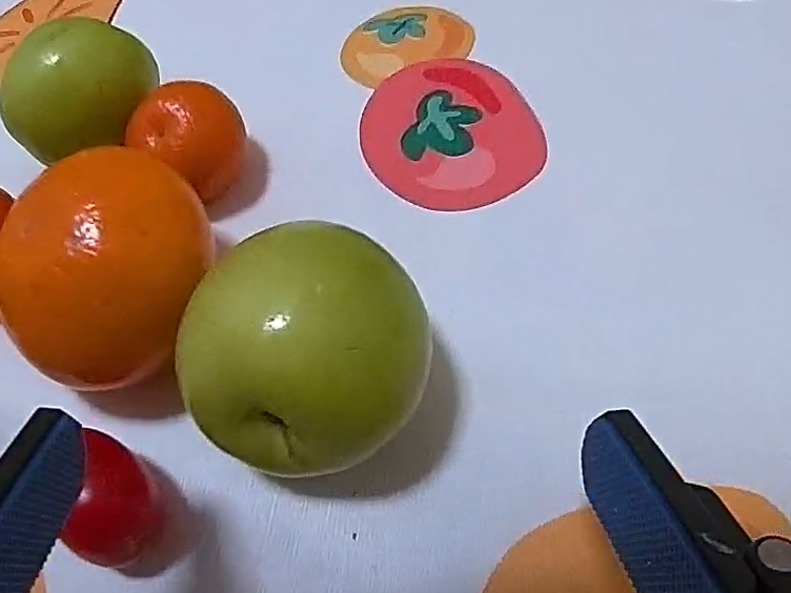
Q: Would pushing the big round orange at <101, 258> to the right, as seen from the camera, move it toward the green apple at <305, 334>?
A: yes
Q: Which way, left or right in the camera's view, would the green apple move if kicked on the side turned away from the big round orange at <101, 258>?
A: left
